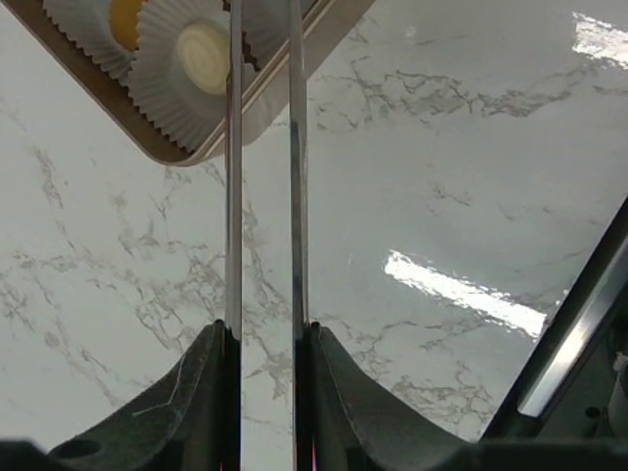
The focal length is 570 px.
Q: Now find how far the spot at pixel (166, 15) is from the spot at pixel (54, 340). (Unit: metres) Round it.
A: About 0.25 m
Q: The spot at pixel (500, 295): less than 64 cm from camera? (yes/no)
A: Yes
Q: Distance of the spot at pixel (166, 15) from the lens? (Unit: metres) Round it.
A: About 0.26 m
